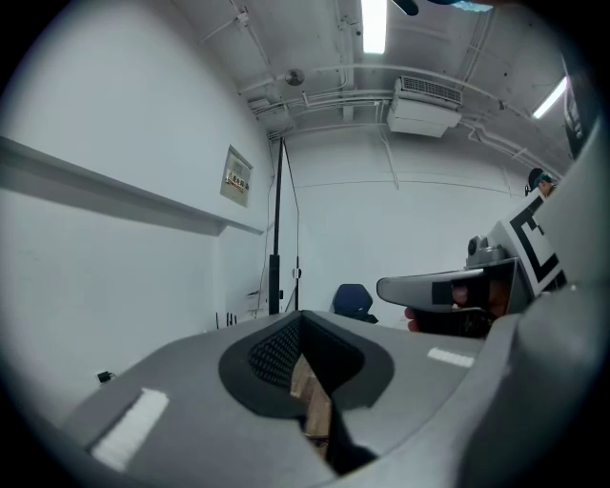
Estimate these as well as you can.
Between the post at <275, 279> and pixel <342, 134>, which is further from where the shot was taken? pixel <342, 134>
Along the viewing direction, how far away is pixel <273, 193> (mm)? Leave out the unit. 2045
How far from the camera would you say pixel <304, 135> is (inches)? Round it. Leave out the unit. 81
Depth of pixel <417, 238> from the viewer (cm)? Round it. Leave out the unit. 158
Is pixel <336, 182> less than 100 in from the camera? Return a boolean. true
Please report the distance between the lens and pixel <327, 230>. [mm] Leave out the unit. 1837
